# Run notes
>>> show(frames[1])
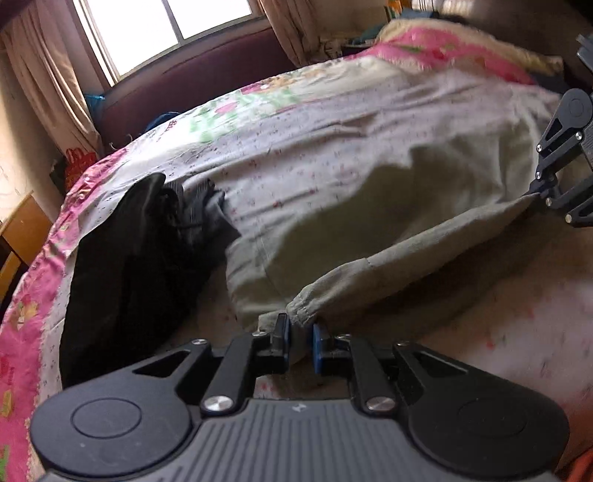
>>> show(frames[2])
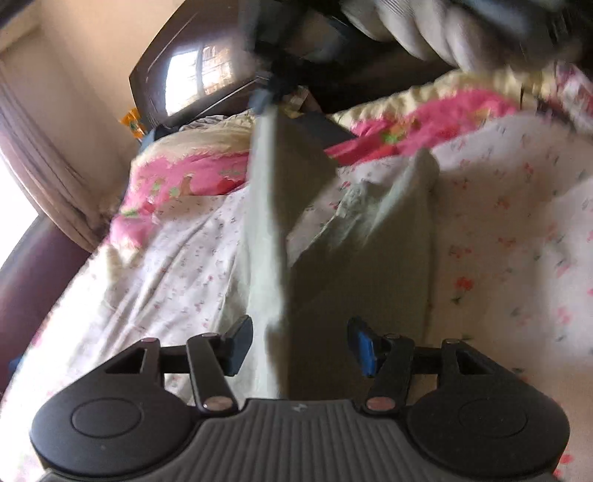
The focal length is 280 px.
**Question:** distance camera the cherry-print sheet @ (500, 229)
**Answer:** 6.4 in

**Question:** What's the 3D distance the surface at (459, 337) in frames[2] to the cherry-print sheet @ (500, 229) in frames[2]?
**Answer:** 3.6 in

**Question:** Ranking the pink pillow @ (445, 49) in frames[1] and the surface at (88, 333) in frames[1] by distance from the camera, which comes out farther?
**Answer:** The pink pillow @ (445, 49) in frames[1]

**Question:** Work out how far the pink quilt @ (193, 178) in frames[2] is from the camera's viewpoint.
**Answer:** 22.5 in

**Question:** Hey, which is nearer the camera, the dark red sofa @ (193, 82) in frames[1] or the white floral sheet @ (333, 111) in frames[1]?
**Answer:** The white floral sheet

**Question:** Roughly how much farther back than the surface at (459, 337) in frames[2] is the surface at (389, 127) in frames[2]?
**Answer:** 8.9 in

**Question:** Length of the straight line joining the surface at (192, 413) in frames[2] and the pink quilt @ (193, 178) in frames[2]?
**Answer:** 23.5 in

